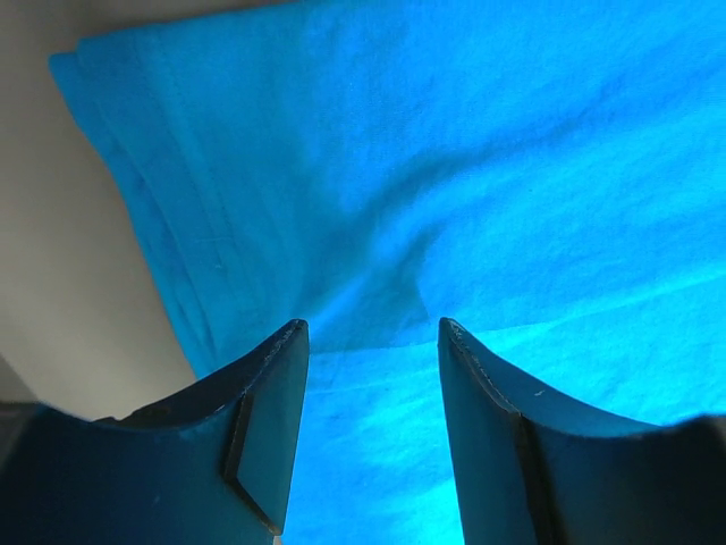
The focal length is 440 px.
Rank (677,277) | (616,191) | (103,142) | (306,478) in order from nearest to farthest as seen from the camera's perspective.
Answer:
(103,142)
(616,191)
(677,277)
(306,478)

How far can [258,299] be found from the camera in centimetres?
16.2

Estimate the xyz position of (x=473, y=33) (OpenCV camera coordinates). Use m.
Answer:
(0.030, -0.069, 0.126)

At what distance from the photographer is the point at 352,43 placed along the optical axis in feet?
0.408

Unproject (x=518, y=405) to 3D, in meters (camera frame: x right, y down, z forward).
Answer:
(0.026, 0.023, 0.077)

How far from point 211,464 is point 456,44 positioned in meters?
0.123

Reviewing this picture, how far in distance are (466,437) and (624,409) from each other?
0.485 feet

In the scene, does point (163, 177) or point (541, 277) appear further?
point (541, 277)

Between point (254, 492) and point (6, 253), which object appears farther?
point (6, 253)

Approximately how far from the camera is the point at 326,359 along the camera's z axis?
17.7cm

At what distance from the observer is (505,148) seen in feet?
0.470

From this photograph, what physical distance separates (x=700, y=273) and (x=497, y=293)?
3.30 inches

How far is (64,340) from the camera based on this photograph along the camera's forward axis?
0.164m

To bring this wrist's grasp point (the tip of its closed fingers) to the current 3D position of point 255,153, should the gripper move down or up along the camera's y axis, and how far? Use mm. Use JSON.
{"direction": "up", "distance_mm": 56}

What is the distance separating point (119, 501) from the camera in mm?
47

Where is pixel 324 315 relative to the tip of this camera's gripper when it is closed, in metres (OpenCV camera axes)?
(-0.017, -0.003, 0.018)

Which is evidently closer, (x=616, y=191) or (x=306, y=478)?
(x=616, y=191)

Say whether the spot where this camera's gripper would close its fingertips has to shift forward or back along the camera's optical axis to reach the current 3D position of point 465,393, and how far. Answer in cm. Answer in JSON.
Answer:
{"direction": "back", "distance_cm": 4.6}

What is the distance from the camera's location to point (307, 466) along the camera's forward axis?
0.206 metres

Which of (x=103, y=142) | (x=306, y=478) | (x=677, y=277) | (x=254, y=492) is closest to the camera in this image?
(x=254, y=492)

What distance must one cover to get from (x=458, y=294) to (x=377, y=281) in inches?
1.26

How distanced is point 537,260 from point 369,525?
16.3cm

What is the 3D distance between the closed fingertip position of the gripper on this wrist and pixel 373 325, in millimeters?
22

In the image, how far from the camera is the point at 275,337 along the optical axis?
12.4 cm

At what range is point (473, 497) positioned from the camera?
0.096 metres

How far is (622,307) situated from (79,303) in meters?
0.208

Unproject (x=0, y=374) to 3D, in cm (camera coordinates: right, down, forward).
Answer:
(-14.1, 3.9, 16.8)
